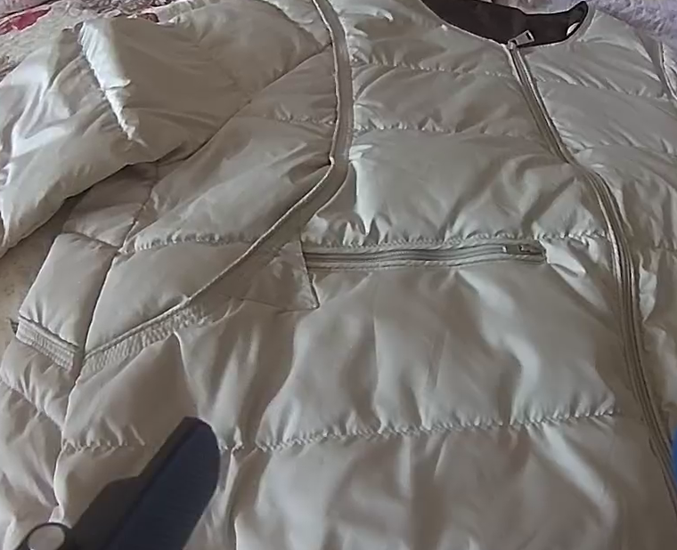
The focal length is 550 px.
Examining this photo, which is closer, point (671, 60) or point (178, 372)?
point (178, 372)

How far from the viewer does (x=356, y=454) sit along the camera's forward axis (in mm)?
195

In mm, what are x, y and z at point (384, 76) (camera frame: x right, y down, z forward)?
(30, -143, 377)

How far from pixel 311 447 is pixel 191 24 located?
357 mm

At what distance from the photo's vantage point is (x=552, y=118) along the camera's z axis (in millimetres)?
355

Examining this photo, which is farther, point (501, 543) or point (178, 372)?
point (178, 372)

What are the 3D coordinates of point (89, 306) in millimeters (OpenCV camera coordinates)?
(-120, 15, 242)

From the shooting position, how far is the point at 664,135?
0.347 metres

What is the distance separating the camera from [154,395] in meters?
0.211

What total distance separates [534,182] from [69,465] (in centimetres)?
26.4

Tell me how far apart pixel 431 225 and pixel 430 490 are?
13.3cm

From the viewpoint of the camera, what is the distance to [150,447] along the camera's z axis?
7.84 inches

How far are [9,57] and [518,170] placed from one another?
0.492m

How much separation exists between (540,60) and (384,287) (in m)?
0.291

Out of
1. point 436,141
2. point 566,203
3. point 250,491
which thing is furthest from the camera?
point 436,141

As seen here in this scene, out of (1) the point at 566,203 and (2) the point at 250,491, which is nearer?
(2) the point at 250,491

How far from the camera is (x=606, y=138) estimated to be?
0.340 m

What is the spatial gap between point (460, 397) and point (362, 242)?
93mm

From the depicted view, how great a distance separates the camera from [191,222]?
270 millimetres

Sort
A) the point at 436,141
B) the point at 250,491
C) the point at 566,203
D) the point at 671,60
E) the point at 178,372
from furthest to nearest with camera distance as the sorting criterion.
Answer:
1. the point at 671,60
2. the point at 436,141
3. the point at 566,203
4. the point at 178,372
5. the point at 250,491

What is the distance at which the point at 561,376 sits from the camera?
21.1 centimetres

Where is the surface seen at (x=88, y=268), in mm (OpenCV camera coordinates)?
(-128, -3, 257)

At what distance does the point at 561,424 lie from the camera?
0.198m
